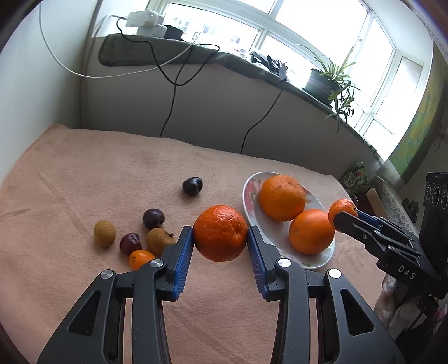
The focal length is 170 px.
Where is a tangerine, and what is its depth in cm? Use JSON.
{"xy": [220, 232], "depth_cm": 10.6}
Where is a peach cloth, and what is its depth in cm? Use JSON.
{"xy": [84, 174], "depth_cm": 18.8}
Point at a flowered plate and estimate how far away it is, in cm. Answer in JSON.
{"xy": [252, 188], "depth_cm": 25.7}
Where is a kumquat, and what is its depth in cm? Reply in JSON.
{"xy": [140, 258], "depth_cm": 13.3}
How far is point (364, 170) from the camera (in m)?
0.70
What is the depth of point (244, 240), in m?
0.11
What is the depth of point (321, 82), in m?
0.47
